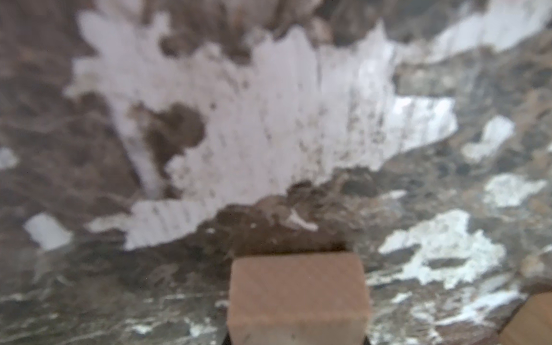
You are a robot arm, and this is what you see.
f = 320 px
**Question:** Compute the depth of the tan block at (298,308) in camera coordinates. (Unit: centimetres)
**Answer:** Around 6.3 centimetres.

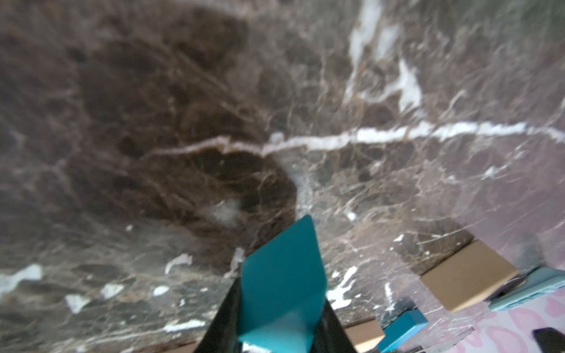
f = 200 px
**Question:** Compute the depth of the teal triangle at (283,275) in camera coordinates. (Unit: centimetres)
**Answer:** Around 7.1 centimetres.

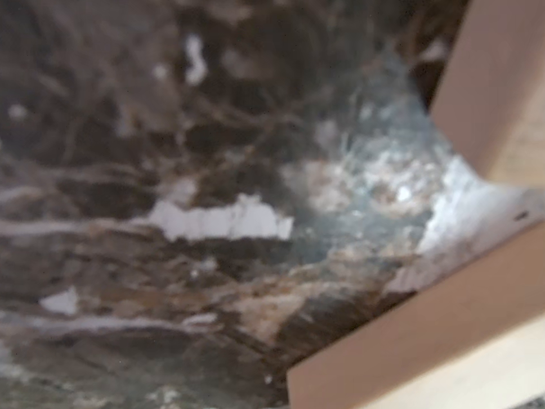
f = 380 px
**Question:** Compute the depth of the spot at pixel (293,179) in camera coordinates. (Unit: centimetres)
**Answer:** Around 5.4 centimetres.

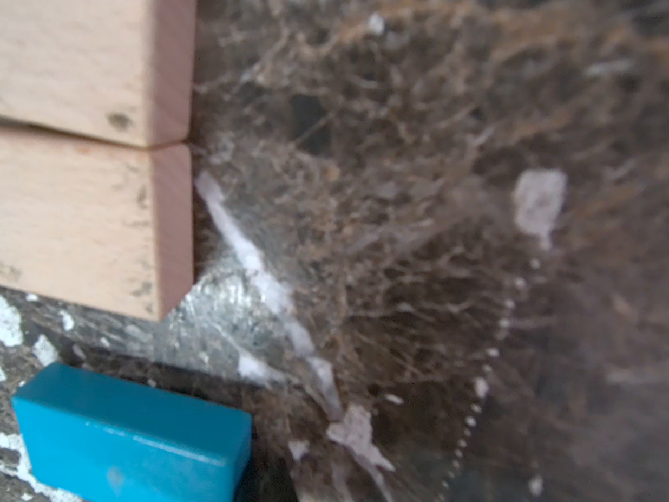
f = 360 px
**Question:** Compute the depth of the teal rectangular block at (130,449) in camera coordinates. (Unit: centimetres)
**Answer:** Around 7.4 centimetres.

